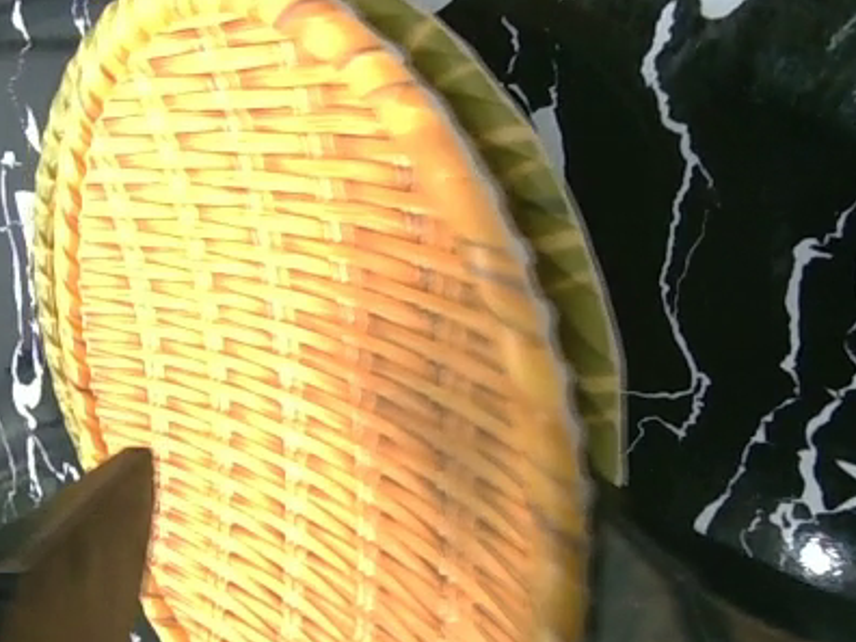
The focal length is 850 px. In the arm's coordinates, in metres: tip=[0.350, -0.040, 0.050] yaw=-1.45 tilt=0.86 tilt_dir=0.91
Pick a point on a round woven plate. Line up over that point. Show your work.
Round woven plate: at (290, 297)
Going straight down, the gripper lands at: (376, 450)
Error right in the picture ≈ -0.023 m
Error up in the picture ≈ 0.025 m
Picture right, in the arm's axes = (cos(yaw), sin(yaw)) = (cos(-1.45), sin(-1.45)) = (0.121, -0.993)
Picture up, in the arm's axes = (-sin(yaw), cos(yaw)) = (0.993, 0.121)
Move = error right × picture right + error up × picture up = -0.023 × (0.121, -0.993) + 0.025 × (0.993, 0.121) = (0.022, 0.026) m
Goal = tip + move = (0.350, -0.040) + (0.022, 0.026) = (0.372, -0.014) m
Distance to move = √(0.022² + 0.026²) = 0.034 m
Lined up before moving (within 0.02 m)? 0.034 ≥ 0.02, so no
